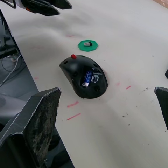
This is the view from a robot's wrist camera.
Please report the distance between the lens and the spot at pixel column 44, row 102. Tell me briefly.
Its depth is about 75 mm.
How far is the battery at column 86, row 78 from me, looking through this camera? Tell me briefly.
The camera is 222 mm from the battery at column 86, row 78.
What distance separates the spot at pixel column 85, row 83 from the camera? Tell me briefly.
The camera is 218 mm from the spot at pixel column 85, row 83.
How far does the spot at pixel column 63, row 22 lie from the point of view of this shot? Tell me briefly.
431 mm or so.
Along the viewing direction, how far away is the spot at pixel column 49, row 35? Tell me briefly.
Estimated at 375 mm.
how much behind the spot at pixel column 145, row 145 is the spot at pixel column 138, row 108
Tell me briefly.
37 mm.
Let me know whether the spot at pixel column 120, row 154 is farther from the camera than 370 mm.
no
